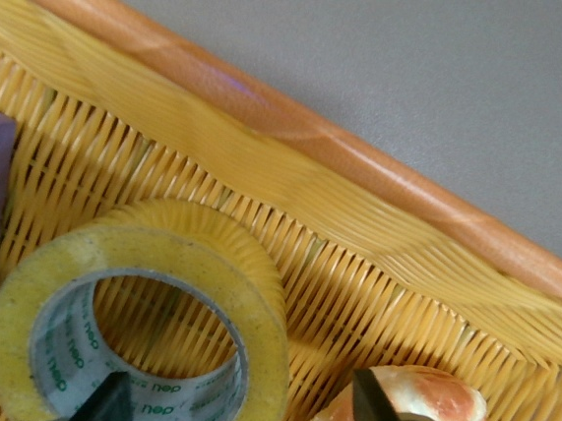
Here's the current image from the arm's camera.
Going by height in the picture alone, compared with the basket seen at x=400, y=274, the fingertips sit lower.
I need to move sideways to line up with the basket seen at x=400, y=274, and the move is 0.067m right.
